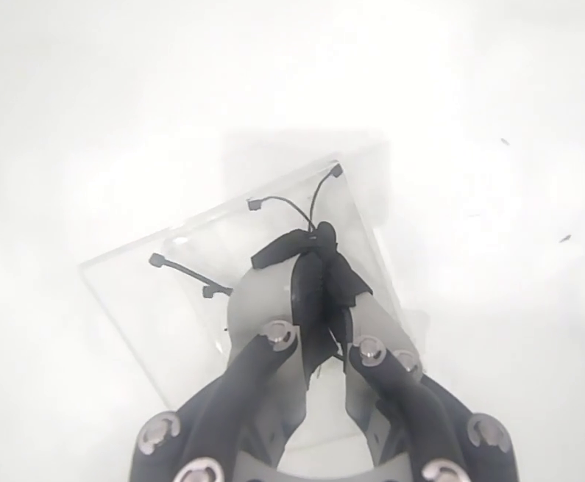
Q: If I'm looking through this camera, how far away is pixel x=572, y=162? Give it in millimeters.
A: 118 millimeters
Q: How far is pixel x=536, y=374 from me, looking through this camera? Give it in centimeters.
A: 13.6 centimeters
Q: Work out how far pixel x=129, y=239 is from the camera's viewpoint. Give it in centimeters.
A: 15.7 centimeters
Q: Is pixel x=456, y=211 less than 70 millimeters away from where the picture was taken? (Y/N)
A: N
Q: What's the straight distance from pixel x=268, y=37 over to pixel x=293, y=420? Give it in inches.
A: 5.3 inches
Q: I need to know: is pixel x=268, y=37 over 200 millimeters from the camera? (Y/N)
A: N
